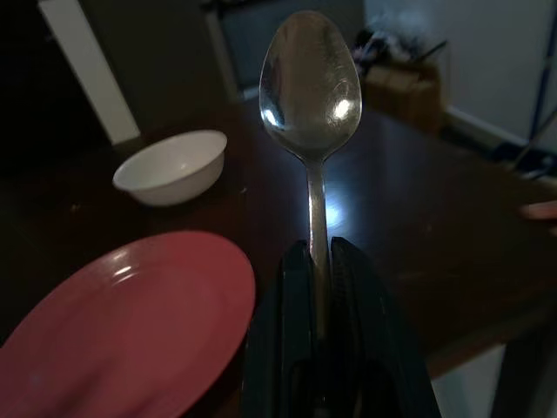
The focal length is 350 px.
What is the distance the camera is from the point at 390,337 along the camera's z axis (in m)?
0.07

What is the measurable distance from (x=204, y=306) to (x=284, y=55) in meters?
0.19

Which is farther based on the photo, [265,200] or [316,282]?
[265,200]

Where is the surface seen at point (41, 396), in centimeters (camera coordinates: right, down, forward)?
(-15.6, 12.6, 23.2)

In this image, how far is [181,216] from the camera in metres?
0.40

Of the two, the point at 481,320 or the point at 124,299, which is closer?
the point at 481,320

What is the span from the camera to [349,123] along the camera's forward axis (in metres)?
0.13

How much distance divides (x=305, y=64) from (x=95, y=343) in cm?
25.1

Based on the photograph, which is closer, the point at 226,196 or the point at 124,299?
the point at 124,299

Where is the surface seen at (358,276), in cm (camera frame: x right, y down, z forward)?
(1.9, 1.7, 8.5)

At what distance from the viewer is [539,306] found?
0.22 metres

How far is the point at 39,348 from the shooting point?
0.27m

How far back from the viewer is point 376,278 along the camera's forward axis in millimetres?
85

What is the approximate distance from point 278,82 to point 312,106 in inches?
0.72

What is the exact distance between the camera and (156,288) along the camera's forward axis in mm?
299

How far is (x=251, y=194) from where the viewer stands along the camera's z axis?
0.41 m

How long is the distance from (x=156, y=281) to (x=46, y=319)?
89 millimetres

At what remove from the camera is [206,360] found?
0.724ft

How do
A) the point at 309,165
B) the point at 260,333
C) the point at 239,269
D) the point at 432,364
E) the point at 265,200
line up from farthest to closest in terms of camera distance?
the point at 265,200, the point at 239,269, the point at 432,364, the point at 309,165, the point at 260,333

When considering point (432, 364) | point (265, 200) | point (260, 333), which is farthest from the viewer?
point (265, 200)

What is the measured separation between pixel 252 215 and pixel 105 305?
158mm

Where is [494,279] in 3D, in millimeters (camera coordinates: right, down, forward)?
(147, 51, 240)

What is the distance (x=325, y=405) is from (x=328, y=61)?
11.8 cm
